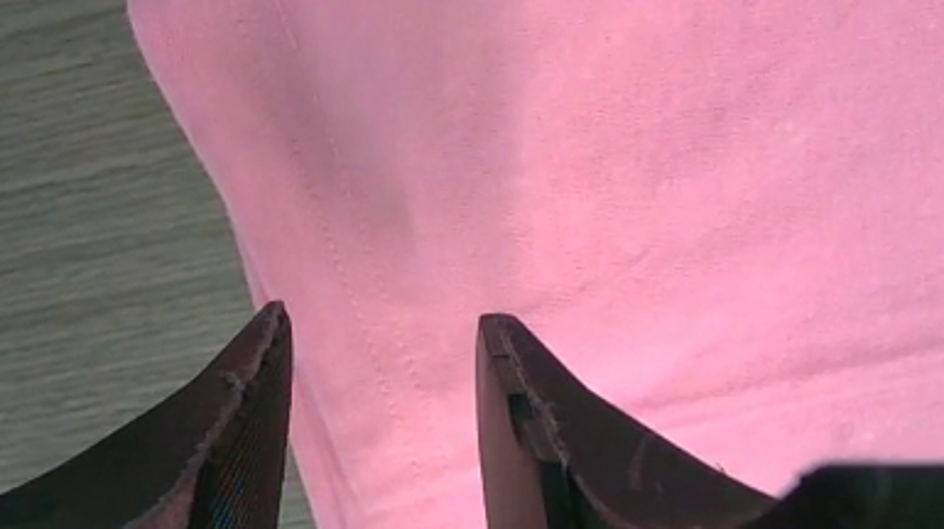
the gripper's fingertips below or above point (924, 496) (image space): Above.
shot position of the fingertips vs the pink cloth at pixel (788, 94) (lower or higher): Lower.
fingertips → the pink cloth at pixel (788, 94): 3 in.
